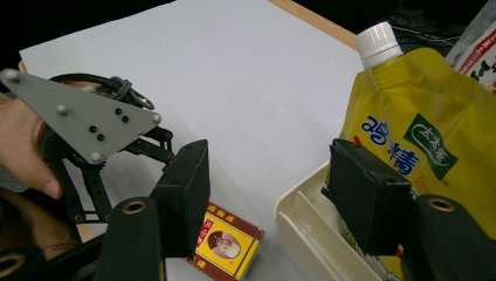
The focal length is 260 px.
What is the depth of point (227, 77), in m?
0.436
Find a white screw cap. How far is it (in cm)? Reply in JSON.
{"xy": [379, 49], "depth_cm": 14.5}
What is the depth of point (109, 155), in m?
0.178
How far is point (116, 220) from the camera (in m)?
0.060
